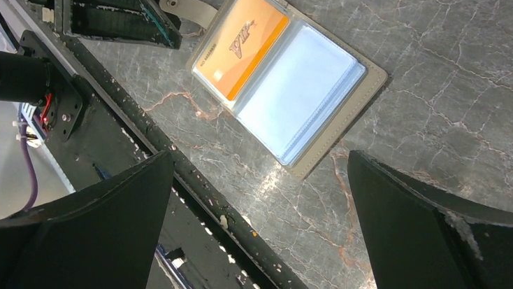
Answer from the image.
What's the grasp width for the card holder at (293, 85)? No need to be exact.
10 centimetres
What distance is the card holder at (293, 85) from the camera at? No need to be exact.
23 centimetres
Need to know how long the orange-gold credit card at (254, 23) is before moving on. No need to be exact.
9 centimetres
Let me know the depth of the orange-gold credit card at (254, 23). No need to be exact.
25 centimetres
